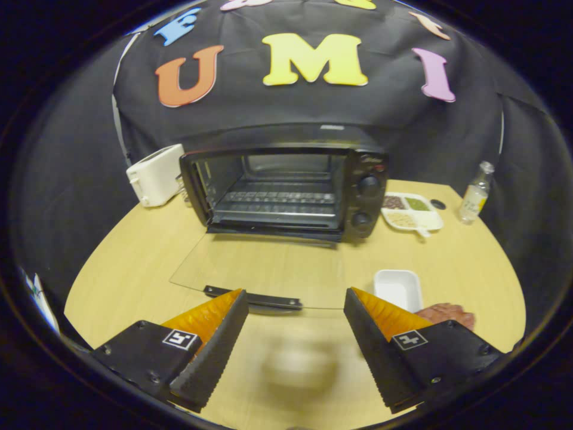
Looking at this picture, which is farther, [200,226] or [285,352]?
[200,226]

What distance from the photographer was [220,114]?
585mm

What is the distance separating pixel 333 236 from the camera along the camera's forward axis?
0.346 metres

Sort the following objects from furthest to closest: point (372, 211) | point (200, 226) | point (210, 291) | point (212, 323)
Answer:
1. point (200, 226)
2. point (372, 211)
3. point (210, 291)
4. point (212, 323)

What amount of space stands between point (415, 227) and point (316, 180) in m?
0.284

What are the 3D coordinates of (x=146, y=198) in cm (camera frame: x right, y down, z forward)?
(-45.4, -6.2, 49.5)

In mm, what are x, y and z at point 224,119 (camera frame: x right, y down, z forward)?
(-232, -401, 595)

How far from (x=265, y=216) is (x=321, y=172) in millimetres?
237

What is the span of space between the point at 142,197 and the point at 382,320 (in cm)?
67.8

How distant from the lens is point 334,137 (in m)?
0.318

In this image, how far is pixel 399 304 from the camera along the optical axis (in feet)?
0.728

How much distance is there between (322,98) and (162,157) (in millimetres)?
569

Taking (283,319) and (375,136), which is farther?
(375,136)

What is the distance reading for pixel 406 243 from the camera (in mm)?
336

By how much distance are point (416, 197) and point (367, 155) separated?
32.6cm

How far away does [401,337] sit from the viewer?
0.198ft

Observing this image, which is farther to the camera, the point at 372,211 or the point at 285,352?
the point at 372,211

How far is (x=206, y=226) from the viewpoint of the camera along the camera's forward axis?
0.386m

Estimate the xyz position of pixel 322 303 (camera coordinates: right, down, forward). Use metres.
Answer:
(0.051, 0.152, 0.257)

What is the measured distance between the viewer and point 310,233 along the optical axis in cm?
35.6

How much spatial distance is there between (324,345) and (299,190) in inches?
14.77

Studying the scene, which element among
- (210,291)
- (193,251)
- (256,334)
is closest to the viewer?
(256,334)

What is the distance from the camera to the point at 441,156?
56.5 centimetres
